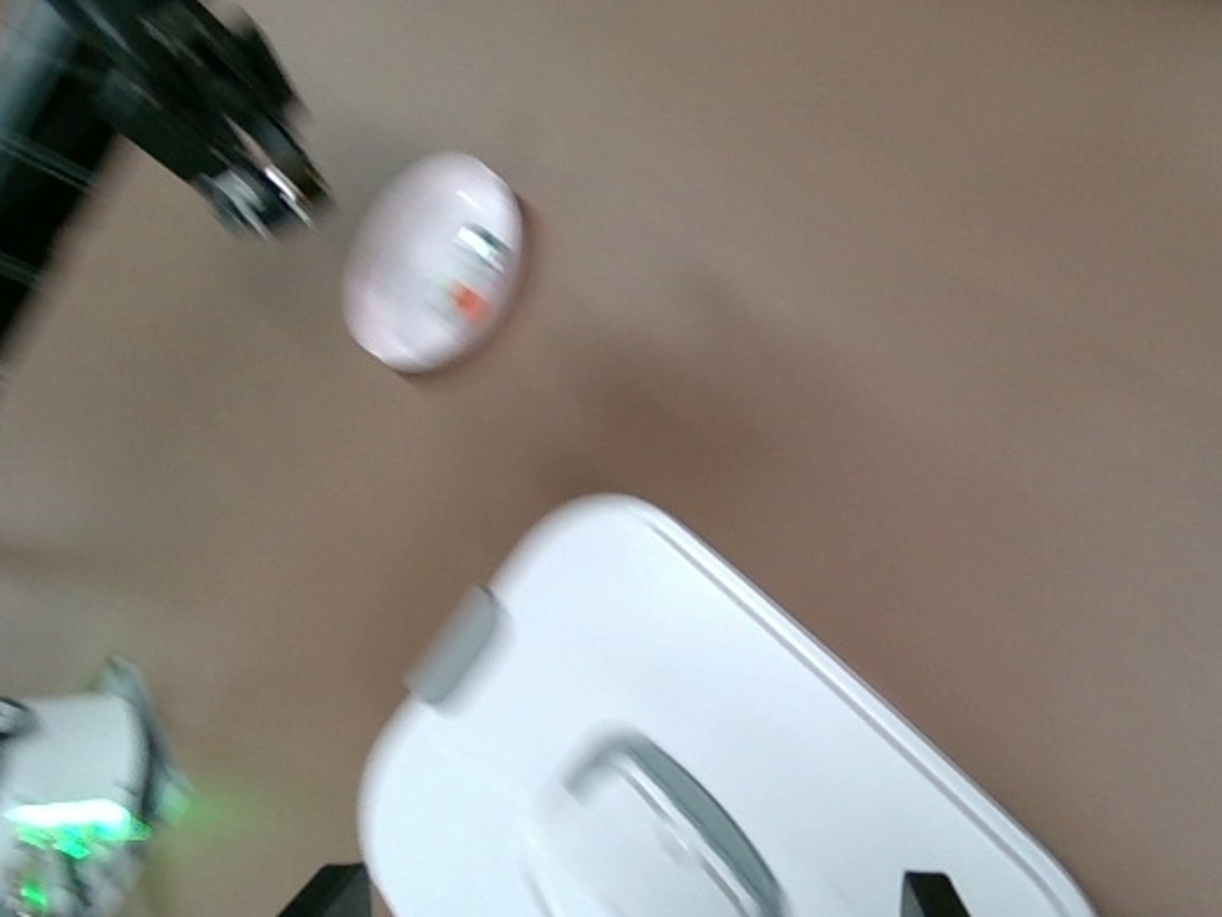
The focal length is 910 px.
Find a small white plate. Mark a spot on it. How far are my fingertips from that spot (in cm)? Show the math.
Where the fingertips would meet: at (645, 892), depth ≈ 16.4 cm
Small white plate: at (437, 255), depth ≈ 77.3 cm
Forward = object depth − fingertip depth = 77.3 − 16.4 = 60.9 cm
Right of the fingertips ≈ -22.0 cm
Down from the fingertips ≈ -32.5 cm
Straight-line distance = √(forward² + right² + down²) = √(60.9² + (-22.0)² + (-32.5)²) = 72.5 cm
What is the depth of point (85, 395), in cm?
107.3
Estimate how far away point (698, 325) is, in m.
0.626
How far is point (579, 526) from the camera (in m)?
0.441
